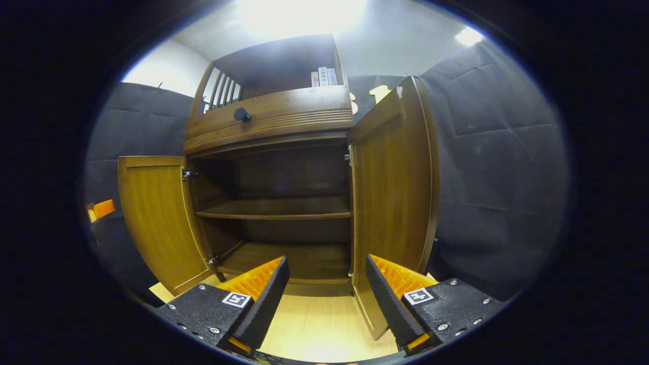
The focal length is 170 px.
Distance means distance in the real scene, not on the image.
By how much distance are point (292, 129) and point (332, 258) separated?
1.759 ft

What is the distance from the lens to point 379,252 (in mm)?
222

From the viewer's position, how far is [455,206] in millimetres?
641

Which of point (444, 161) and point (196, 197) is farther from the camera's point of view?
point (444, 161)

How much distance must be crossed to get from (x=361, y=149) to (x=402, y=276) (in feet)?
0.830

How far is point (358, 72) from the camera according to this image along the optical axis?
97.9 centimetres

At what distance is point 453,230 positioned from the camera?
2.067ft

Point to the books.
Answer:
(323, 77)

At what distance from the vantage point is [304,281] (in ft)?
1.440

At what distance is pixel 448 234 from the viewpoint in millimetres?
661

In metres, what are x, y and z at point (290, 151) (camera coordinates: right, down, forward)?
(-0.157, -0.177, 0.705)

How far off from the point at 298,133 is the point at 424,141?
32.5cm

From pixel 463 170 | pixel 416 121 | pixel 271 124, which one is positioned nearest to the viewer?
pixel 416 121

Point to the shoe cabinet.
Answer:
[284,203]

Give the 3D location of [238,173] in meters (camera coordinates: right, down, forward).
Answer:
(-0.431, -0.075, 0.721)

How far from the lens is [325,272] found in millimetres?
484

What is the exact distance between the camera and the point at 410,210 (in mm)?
139

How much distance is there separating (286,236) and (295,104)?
26.39 inches

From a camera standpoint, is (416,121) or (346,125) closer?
(416,121)
